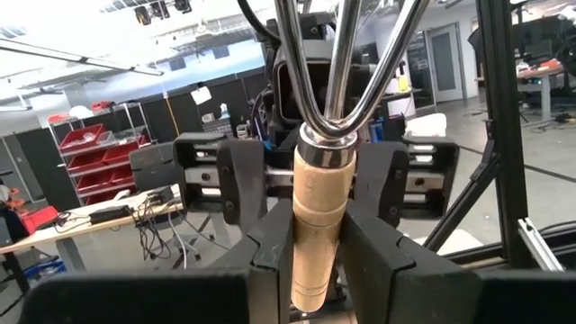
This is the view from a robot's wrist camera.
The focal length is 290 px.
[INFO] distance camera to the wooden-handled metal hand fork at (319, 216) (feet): 0.3
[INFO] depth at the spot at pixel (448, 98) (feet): 17.6
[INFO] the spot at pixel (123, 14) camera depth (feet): 13.0
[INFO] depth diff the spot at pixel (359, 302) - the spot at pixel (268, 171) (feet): -0.3
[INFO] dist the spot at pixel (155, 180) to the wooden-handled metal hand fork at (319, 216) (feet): 10.2
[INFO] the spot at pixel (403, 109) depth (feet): 13.5
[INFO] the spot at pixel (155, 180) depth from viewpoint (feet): 9.4
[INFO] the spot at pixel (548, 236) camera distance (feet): 1.9
